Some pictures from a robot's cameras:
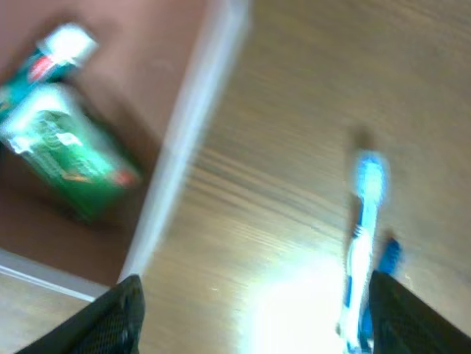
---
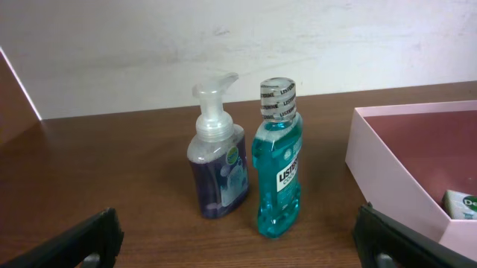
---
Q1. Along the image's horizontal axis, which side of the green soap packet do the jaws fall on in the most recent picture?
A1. left

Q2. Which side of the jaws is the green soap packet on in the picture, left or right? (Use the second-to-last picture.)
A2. left

